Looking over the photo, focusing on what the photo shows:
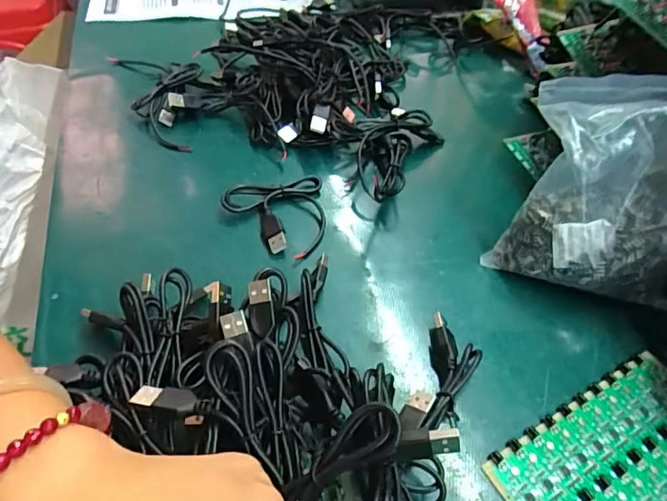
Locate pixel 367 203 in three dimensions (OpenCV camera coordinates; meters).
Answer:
(0.028, -0.038, 0.391)

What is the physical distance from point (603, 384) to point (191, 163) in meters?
0.344

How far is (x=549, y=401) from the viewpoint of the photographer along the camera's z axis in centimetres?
28.7

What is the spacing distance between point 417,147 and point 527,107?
0.145 m

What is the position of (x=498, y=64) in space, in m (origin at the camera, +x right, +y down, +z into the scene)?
(0.197, -0.222, 0.575)

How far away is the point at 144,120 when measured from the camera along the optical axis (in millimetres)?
433

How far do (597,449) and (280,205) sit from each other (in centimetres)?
26.3

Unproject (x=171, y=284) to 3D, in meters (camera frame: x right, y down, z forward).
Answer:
(-0.097, 0.020, 0.288)

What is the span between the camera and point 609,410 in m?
0.284

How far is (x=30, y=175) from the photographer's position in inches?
22.27

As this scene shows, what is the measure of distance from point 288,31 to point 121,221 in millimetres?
228

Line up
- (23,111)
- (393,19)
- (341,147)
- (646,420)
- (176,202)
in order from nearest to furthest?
(646,420)
(176,202)
(341,147)
(393,19)
(23,111)

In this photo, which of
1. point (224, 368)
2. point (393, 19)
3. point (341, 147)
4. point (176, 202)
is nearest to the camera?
point (224, 368)

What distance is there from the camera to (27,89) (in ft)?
2.041

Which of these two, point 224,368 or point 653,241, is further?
point 653,241

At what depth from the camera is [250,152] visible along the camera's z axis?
421 millimetres

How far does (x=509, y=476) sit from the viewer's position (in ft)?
0.842

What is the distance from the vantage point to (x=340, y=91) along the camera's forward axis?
0.439 metres

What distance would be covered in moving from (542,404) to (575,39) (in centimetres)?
28.0

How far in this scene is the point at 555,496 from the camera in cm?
25.1

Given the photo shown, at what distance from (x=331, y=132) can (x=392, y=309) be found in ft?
0.586

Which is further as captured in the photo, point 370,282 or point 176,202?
point 176,202
